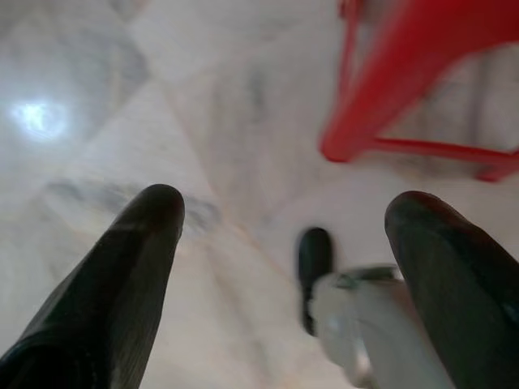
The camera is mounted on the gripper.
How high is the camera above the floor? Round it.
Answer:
25 inches
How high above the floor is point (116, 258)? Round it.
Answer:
23 inches
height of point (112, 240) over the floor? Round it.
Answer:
22 inches
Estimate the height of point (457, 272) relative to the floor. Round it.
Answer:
22 inches
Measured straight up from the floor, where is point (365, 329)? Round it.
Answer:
16 inches
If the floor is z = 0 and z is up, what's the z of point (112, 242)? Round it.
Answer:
22 inches
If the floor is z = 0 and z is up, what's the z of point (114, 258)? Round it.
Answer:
23 inches
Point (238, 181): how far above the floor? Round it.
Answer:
0 inches
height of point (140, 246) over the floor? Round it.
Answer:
22 inches
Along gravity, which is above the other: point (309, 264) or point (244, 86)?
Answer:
point (309, 264)
